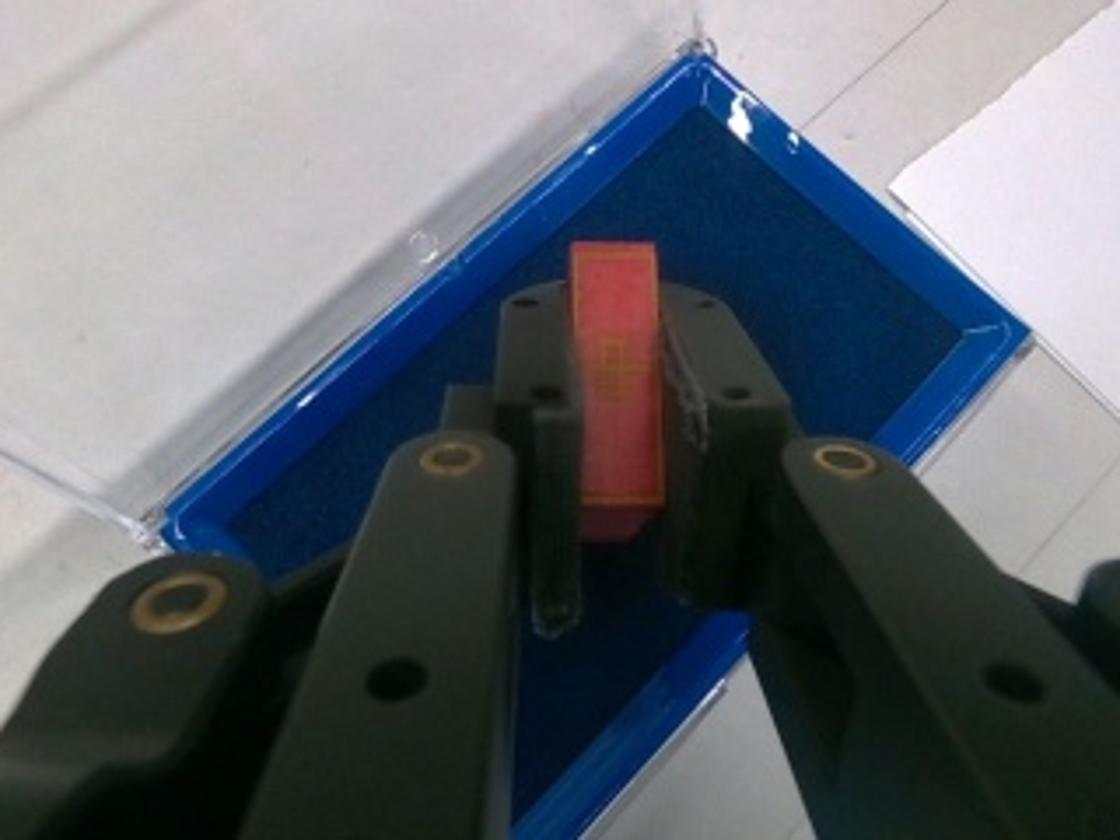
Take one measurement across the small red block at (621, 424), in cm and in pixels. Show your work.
Physical span ≈ 4.2 cm
Opposite edges: (611, 244), (628, 538)
Span in pixels = √((628 − 611)² + (538 − 244)²) = 294 px
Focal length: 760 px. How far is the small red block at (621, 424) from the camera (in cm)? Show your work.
Depth = focal length × physical span ÷ span in pixels = 760 × 4.2 ÷ 294 = 10.9 cm
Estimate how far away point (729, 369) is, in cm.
9.1
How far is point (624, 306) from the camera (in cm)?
10.7
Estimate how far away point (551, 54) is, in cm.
16.4
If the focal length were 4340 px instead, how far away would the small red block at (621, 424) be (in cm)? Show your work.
Depth = focal length × physical span ÷ span in pixels = 4340 × 4.2 ÷ 294 = 62.0 cm
